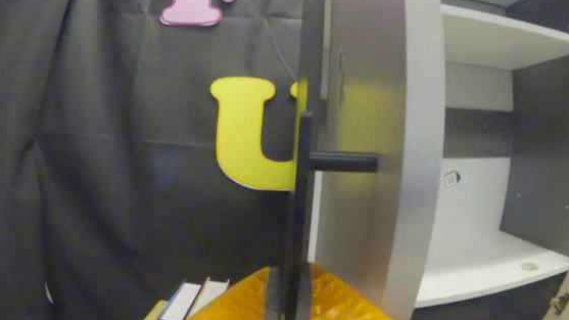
> between the surface at (548, 156) and the surface at (51, 90) which is further from camera
the surface at (51, 90)
> In this picture, how far from the camera is the surface at (415, 137)?
12.1 cm
> Tell me the distance between the camera and the surface at (129, 184).
78.7 cm
